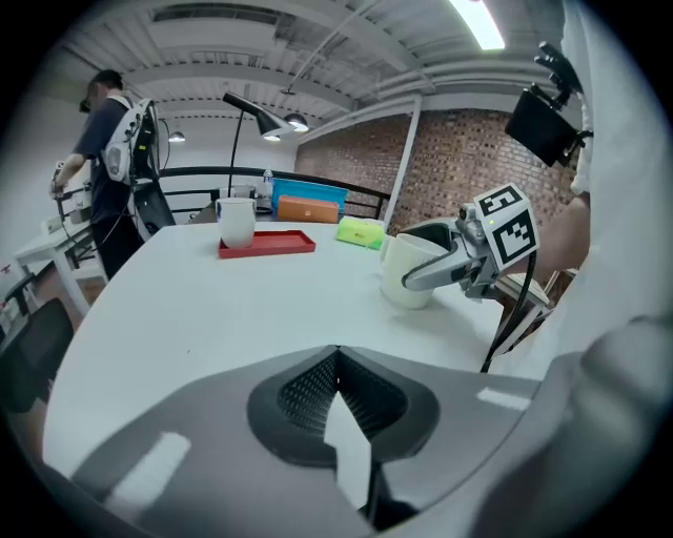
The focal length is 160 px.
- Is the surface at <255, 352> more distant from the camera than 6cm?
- Yes
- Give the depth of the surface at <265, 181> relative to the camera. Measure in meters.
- 0.964m
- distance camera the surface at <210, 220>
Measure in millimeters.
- 453mm
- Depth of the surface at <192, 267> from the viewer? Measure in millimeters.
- 217mm
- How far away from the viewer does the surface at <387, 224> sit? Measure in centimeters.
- 240.5cm
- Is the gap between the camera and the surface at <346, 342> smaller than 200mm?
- Yes
